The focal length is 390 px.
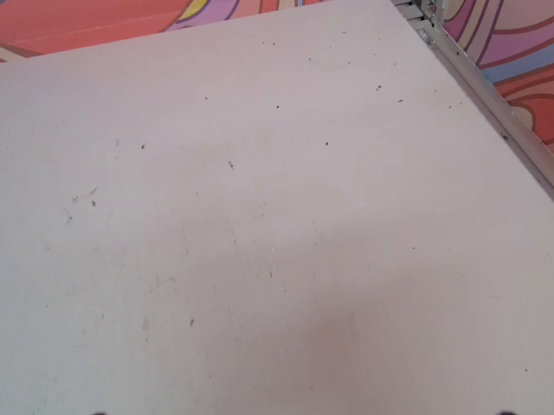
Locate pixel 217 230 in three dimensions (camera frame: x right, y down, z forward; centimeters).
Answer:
(-3.8, 1.5, 26.0)

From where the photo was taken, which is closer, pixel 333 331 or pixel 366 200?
pixel 333 331

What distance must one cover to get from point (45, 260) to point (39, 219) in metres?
0.034

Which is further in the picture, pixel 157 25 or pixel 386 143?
pixel 157 25

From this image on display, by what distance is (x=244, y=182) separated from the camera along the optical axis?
11.14 inches

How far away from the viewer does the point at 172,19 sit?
0.419m

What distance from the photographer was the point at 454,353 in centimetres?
20.4

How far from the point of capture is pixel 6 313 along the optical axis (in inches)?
9.33

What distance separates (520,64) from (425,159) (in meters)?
0.156

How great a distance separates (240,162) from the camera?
0.965ft

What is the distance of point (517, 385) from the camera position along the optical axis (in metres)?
0.193

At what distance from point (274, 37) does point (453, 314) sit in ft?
0.950

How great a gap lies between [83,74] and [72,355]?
0.246 m

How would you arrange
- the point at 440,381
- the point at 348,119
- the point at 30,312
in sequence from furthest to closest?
1. the point at 348,119
2. the point at 30,312
3. the point at 440,381

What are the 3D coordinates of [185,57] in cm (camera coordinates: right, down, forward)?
(-8.3, -13.0, 37.3)

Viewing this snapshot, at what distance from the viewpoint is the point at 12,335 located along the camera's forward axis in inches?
9.03

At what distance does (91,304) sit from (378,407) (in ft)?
0.560

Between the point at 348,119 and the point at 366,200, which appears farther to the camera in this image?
the point at 348,119

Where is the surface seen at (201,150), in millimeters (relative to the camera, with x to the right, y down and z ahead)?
(-56, -40, 304)

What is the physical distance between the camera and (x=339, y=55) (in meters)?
0.361

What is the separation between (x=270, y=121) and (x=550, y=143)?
252mm

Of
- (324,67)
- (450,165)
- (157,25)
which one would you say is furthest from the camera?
(157,25)

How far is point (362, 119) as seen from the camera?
12.35 inches
